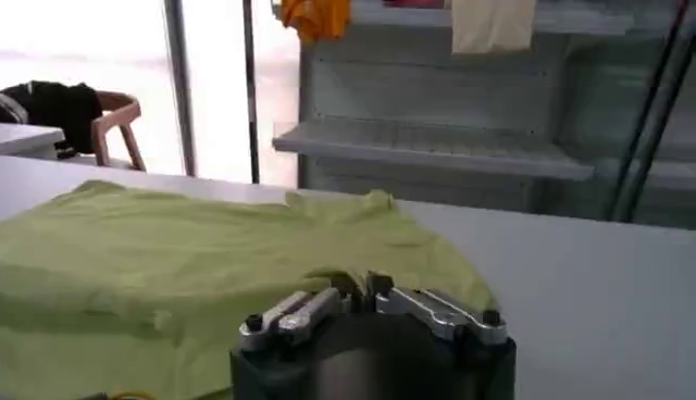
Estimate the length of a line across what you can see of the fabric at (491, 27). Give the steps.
Actual span ≈ 18.9 cm
Edge pixels: (452, 27), (532, 27)
Span in pixels = 532 - 452 = 80 px
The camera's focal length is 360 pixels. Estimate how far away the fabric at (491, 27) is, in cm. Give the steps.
Depth = focal length · actual span / span in pixels = 360 · 18.9 / 80 = 85.0 cm
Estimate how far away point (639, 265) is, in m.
0.381
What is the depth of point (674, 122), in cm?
119.1
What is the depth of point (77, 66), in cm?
181.0
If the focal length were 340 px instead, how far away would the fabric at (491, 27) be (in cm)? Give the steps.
Depth = focal length · actual span / span in pixels = 340 · 18.9 / 80 = 80.3 cm
